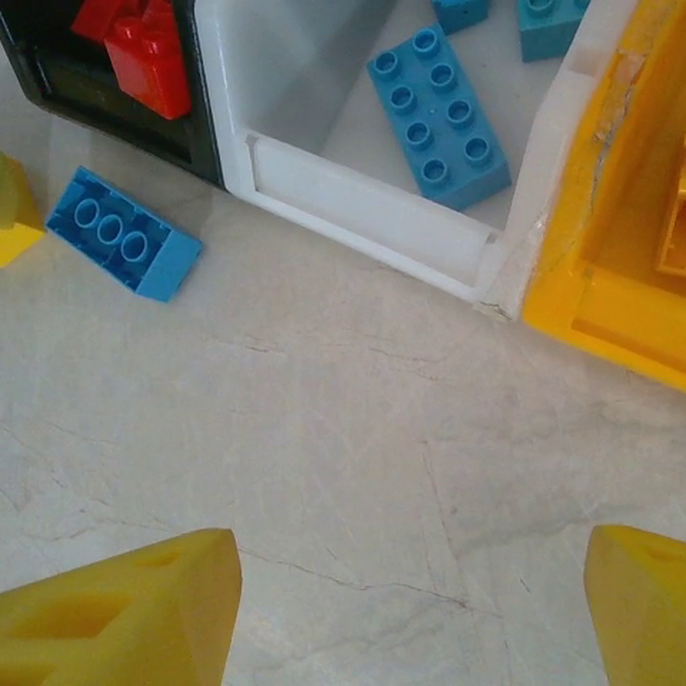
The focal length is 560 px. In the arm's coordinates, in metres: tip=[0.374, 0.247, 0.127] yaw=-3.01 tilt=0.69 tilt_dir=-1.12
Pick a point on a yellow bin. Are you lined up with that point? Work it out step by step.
Yellow bin: at (666, 336)
Spot straight below the gripper: (489, 499)
Offset right in the picture ≈ 0.056 m
Offset up in the picture ≈ 0.047 m
Picture right, in the arm's axes = (cos(yaw), sin(yaw)) = (cos(-3.01), sin(-3.01)) = (-0.991, -0.131)
Picture up, in the arm's axes = (-sin(yaw), cos(yaw)) = (0.131, -0.991)
Move = offset right · picture right + offset up · picture up = 0.056 · (-0.991, -0.131) + 0.047 · (0.131, -0.991) = (-0.049, -0.054) m
Goal = tip + move = (0.374, 0.247) + (-0.049, -0.054) = (0.325, 0.193) m
Distance to move = √((-0.049)² + (-0.054)²) = 0.073 m
Lined up (within 0.02 m)? 0.073 ≥ 0.02, so no
